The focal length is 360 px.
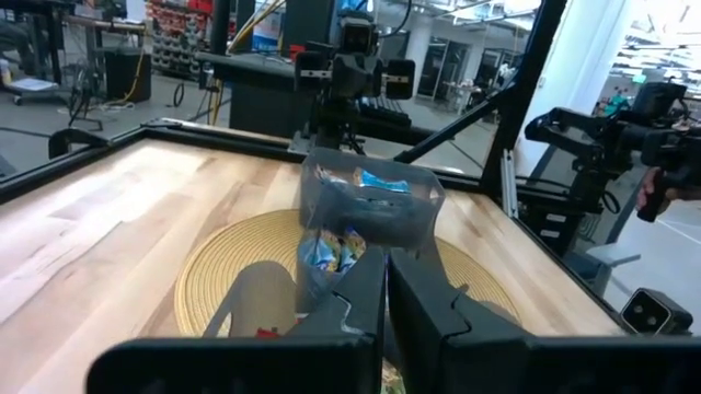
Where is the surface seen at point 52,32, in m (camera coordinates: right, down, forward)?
(-2.596, -1.446, 3.022)

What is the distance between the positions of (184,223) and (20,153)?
226.3 cm

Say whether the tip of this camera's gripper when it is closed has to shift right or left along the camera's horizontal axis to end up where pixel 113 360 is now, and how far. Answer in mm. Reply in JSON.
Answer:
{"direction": "left", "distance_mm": 34}

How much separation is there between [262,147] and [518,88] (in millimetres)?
488

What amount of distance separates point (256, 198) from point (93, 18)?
12.592 feet

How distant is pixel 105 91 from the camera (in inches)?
118.27

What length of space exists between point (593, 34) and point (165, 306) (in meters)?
3.224

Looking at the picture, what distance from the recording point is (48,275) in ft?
0.865

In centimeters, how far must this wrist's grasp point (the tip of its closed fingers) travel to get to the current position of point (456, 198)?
47.5

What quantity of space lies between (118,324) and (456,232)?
0.362 m

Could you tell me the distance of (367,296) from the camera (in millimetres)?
72

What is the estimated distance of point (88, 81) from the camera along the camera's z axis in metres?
2.988

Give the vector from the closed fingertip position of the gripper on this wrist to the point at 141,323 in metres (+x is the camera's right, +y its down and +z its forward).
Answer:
(-0.157, 0.067, 0.134)

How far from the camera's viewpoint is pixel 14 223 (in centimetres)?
30.4

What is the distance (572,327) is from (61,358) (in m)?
0.400

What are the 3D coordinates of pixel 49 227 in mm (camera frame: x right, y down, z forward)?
(-267, 24, 308)

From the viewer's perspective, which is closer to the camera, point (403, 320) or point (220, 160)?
point (403, 320)

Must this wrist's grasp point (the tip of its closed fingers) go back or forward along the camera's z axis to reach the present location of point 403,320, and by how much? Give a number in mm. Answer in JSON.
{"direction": "back", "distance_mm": 28}

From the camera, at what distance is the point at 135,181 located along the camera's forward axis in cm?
40.3

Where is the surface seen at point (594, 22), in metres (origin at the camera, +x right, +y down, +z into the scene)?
(1.737, -1.285, 2.533)

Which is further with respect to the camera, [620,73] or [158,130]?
[620,73]

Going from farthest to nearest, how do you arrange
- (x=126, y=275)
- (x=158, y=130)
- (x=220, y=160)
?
1. (x=158, y=130)
2. (x=220, y=160)
3. (x=126, y=275)

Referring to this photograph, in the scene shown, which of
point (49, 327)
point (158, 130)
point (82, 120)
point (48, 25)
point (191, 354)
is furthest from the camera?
point (48, 25)

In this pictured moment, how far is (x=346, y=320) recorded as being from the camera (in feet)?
0.205

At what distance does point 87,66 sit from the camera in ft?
9.883

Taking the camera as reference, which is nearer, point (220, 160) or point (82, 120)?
point (220, 160)

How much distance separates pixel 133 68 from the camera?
121.84 inches
